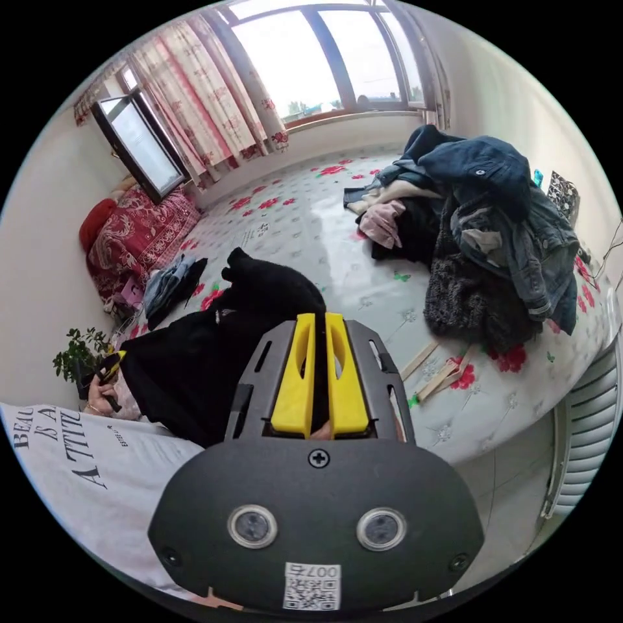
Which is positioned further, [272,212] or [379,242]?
[272,212]

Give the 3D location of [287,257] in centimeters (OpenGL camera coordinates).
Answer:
(-10.4, 24.9, -71.8)

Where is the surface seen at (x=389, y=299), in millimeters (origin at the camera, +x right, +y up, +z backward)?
(217, 54, -489)

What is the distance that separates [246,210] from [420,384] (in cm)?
146.8

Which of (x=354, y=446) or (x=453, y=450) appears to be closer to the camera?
(x=354, y=446)

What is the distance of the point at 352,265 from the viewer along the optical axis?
1.943 ft

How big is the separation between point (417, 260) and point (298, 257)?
44.1 cm

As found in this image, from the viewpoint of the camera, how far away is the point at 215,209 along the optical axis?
1.50m

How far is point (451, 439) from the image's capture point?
0.894ft

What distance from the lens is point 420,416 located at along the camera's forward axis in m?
0.32

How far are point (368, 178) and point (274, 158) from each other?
1053 mm

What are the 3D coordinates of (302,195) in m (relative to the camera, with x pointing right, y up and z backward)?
(-0.067, 0.792, -1.017)

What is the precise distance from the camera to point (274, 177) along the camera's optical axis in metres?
1.44

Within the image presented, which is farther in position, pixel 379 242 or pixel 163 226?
pixel 163 226

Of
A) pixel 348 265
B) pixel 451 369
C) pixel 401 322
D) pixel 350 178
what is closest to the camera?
pixel 451 369

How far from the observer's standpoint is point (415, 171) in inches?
16.59

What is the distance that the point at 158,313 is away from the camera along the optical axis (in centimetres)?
80.9

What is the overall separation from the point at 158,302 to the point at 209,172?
4.806 ft

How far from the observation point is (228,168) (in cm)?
131.8

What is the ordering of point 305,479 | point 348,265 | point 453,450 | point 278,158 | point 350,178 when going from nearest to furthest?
1. point 305,479
2. point 453,450
3. point 348,265
4. point 350,178
5. point 278,158

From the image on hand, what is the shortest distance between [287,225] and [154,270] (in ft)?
3.85

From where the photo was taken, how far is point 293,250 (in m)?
0.73

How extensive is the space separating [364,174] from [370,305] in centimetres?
109.5
